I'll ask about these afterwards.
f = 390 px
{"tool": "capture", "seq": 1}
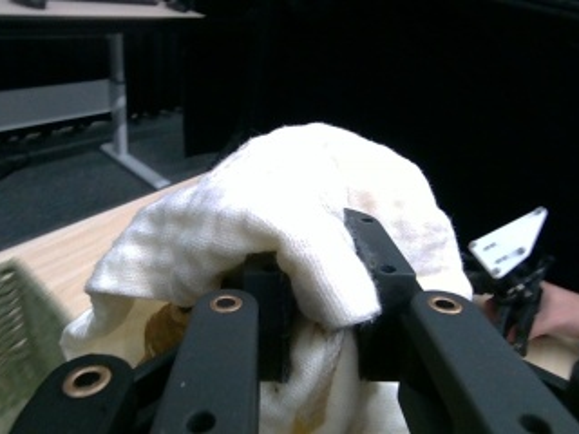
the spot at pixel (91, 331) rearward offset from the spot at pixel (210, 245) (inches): 1.6
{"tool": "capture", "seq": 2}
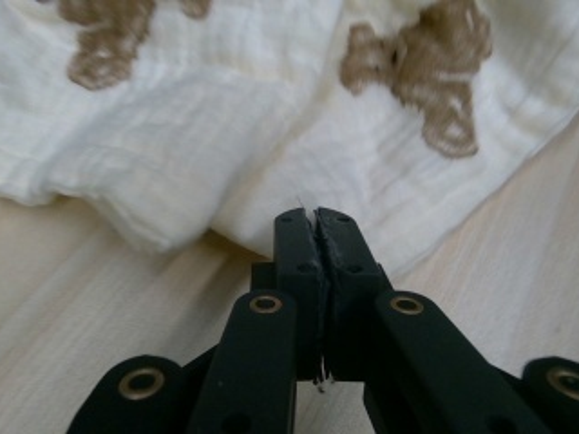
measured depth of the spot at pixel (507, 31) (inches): 6.2
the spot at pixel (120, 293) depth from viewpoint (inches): 4.5
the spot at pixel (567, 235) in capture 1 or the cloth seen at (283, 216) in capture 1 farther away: spot at pixel (567, 235) in capture 1
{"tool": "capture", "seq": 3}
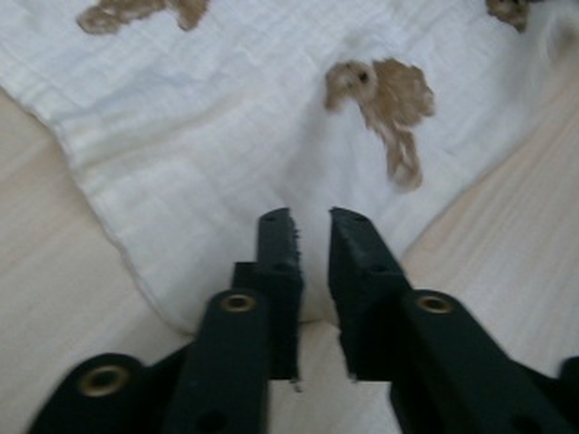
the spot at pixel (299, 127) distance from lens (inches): 7.5
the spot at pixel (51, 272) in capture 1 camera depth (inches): 17.2
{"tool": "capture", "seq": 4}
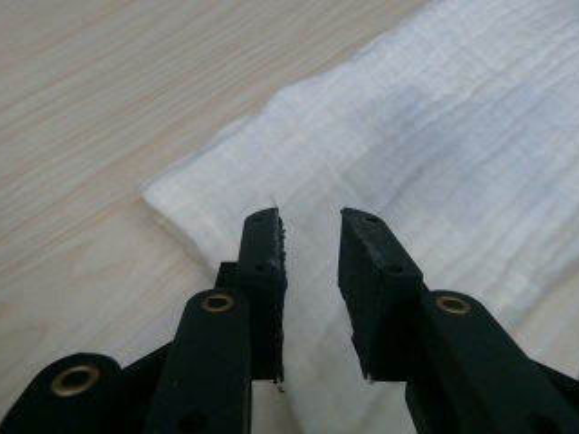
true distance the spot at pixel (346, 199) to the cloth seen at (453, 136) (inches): 2.4
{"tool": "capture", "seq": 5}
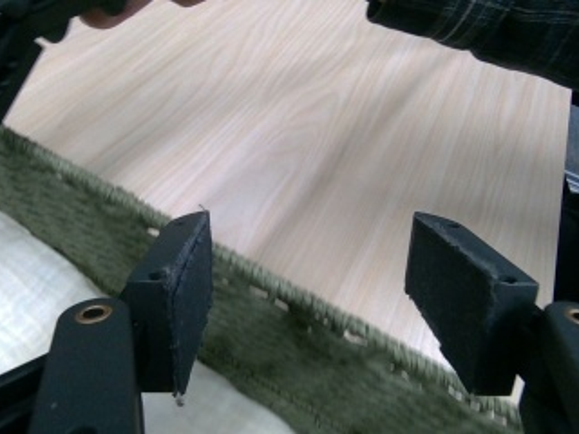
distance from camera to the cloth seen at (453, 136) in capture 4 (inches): 7.3
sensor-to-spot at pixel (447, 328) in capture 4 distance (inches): 2.6
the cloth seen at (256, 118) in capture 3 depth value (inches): 7.4
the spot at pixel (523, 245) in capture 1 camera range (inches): 16.6
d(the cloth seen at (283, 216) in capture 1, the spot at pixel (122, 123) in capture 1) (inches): 79.5
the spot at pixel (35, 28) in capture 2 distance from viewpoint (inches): 6.1
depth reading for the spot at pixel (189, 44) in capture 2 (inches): 5.5
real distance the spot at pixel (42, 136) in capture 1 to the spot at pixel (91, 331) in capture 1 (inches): 86.6
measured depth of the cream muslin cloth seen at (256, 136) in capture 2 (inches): 4.4
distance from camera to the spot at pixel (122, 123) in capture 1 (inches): 74.0
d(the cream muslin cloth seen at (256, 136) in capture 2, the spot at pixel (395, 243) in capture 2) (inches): 2.2
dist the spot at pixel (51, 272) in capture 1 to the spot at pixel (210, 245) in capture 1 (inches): 17.1
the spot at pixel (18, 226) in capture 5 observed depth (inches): 9.8
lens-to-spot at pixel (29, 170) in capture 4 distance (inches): 7.6
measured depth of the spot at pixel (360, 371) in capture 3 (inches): 3.1
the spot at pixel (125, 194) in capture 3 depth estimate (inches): 6.5
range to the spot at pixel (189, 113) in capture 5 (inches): 14.4
